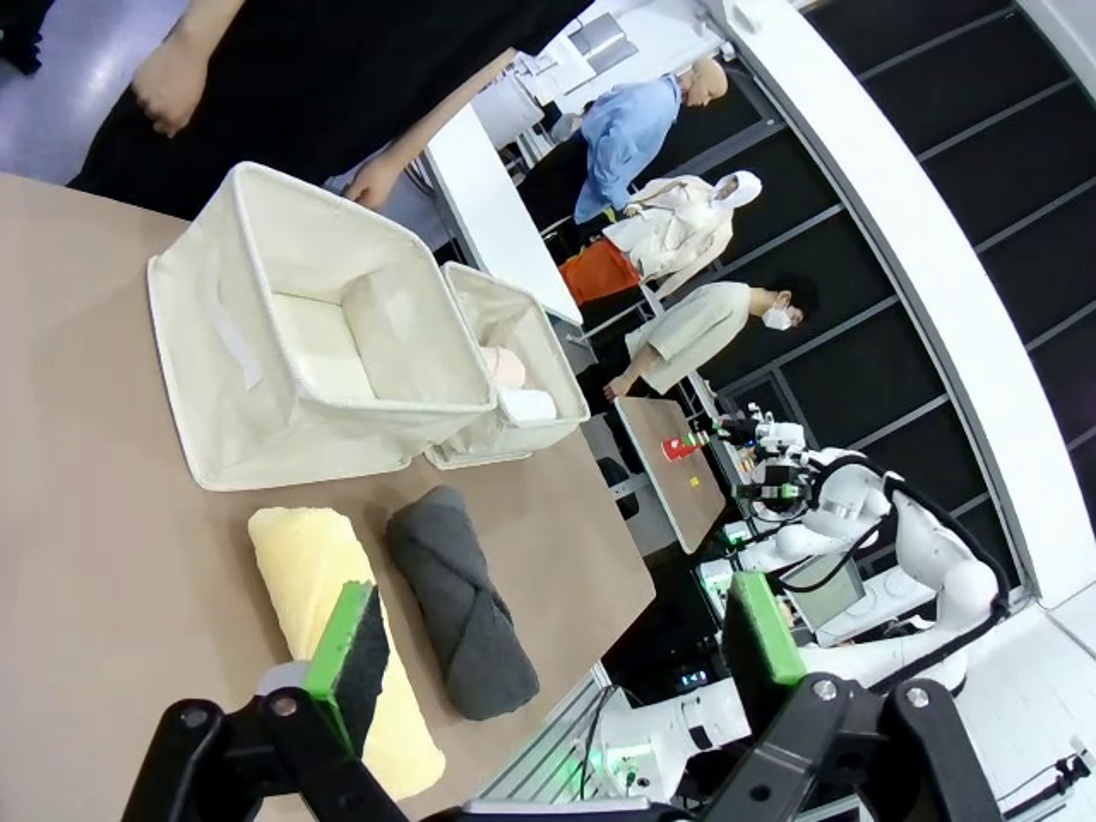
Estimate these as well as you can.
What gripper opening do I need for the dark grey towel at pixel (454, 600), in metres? Something like 0.071 metres.
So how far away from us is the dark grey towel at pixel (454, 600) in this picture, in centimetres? Roughly 52.2 centimetres.
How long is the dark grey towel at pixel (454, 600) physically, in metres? About 0.204 metres, I think.
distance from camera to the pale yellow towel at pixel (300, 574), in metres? Estimated at 0.393 metres.
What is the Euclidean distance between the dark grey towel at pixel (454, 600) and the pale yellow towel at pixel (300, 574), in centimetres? Around 16.4 centimetres.
